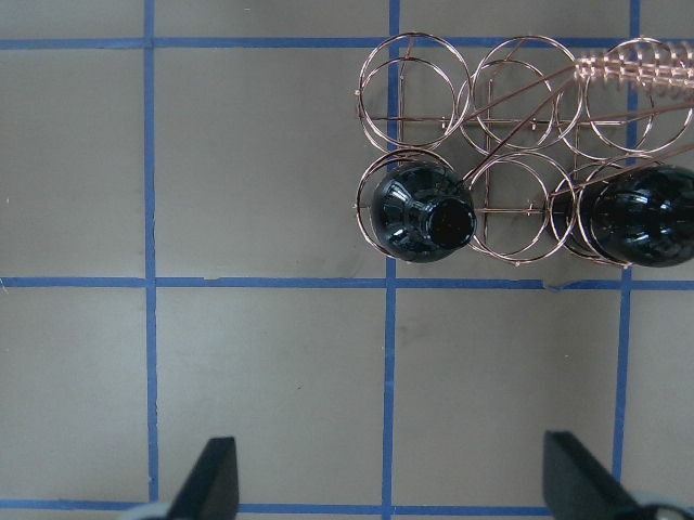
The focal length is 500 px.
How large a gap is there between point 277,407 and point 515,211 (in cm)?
31.3

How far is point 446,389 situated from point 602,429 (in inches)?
6.56

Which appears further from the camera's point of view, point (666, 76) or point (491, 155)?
point (491, 155)

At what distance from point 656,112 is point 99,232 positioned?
1.847 feet

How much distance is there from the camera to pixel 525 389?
1.692ft

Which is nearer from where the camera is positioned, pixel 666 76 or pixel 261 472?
pixel 666 76

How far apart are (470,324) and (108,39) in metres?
0.46

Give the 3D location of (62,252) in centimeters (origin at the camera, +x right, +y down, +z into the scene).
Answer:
(-29.2, -0.7, 51.2)

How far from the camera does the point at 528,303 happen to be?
510 mm

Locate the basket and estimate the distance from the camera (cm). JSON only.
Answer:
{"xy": [510, 88], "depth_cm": 49.5}

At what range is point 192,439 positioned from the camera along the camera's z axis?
524 millimetres

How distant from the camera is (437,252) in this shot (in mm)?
342

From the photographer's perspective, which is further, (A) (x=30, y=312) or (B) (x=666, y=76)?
(A) (x=30, y=312)

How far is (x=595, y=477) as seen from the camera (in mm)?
117

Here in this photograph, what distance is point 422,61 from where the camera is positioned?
1.590ft

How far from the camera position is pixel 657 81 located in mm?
182

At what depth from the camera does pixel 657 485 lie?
52.1 cm

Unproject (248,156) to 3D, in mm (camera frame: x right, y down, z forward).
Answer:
(-100, -103, 503)
